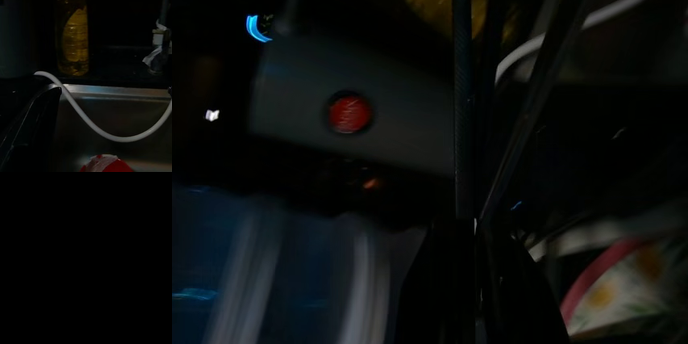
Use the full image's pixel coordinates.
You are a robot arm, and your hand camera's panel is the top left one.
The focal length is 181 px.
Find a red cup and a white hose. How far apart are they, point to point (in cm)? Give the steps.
Red cup: at (107, 167), depth ≈ 41.1 cm
White hose: at (114, 138), depth ≈ 38.3 cm
Difference in the image plane ≈ 8.1 cm
Depth difference = 41.1 − 38.3 = 2.8 cm
Distance = √(difference in the image plane² + depth difference²) = √(8.1² + 2.8²) = 8.6 cm
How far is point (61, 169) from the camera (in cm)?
41.3
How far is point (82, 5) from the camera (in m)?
0.390
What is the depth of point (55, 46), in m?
0.452
